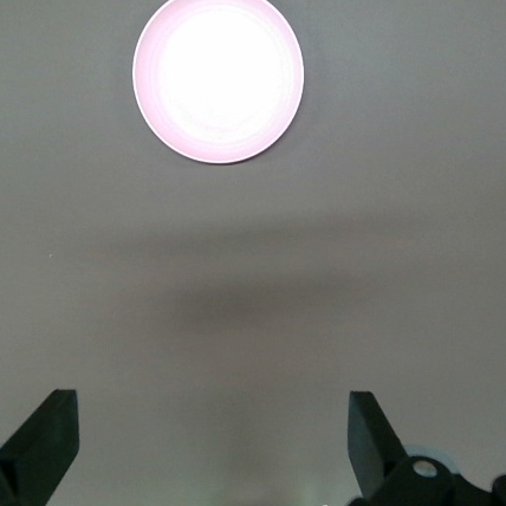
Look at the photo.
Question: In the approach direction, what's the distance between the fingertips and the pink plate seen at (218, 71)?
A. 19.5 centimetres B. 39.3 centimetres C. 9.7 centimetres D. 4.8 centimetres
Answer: B. 39.3 centimetres

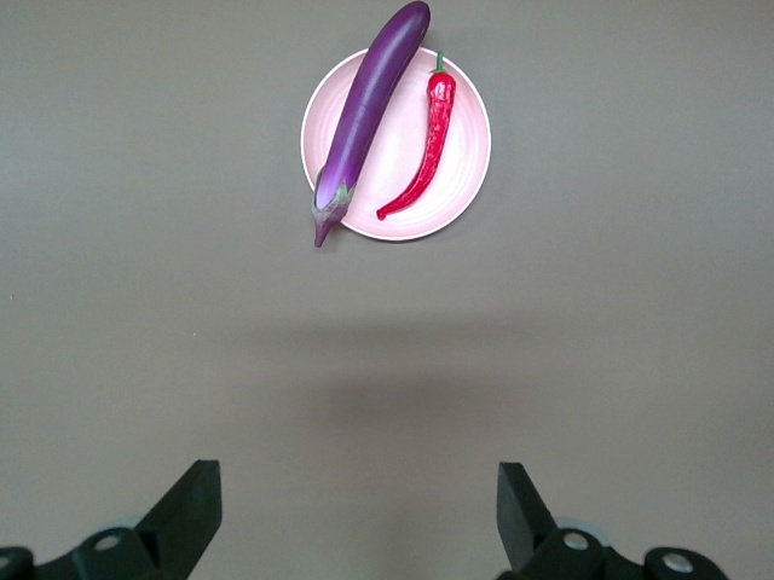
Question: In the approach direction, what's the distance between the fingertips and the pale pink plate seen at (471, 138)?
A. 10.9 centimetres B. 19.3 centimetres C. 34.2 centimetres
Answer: C. 34.2 centimetres

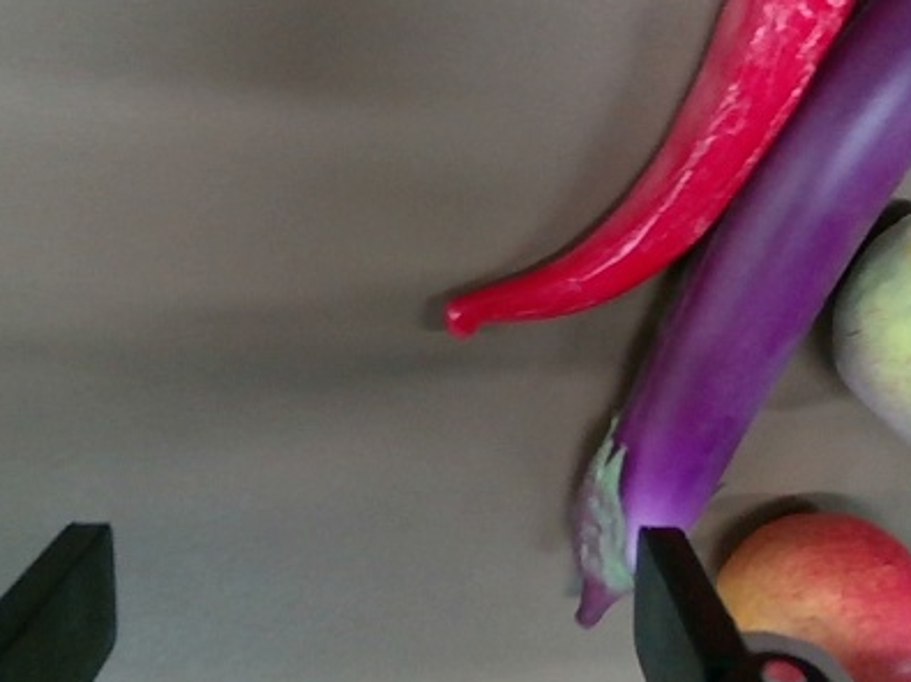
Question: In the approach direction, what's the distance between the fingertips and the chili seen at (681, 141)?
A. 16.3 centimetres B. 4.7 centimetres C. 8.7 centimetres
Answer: C. 8.7 centimetres

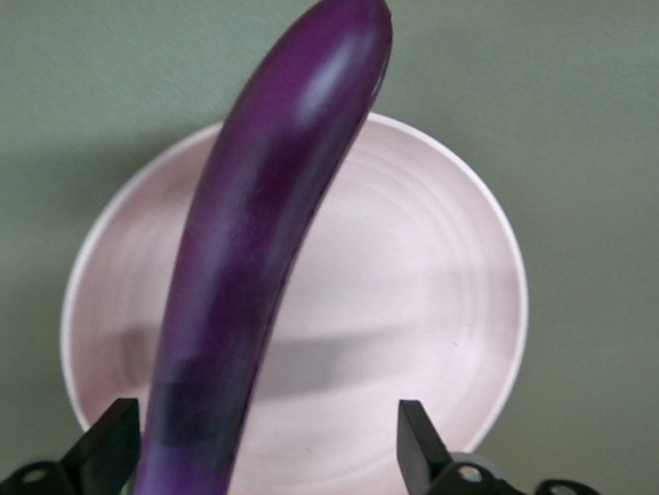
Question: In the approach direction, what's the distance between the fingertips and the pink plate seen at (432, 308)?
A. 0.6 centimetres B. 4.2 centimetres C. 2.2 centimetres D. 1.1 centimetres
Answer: B. 4.2 centimetres

